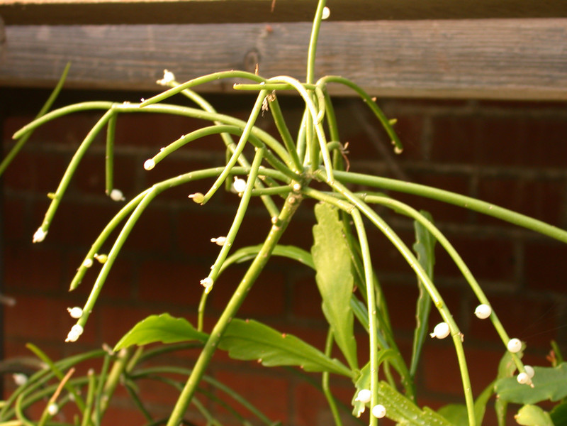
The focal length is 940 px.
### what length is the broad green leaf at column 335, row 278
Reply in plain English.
3.5 inches, roughly.

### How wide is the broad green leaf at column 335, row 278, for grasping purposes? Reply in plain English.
About 0.7 inches, judging by the image.

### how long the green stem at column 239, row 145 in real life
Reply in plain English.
Around 2.2 inches long.

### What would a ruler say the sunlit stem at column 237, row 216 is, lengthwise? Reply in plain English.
Probably 2.9 inches.

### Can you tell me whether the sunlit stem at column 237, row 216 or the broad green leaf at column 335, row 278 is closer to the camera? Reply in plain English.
The sunlit stem is closest.

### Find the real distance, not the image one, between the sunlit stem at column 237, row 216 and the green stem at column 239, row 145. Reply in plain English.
It comes to 1.3 inches.

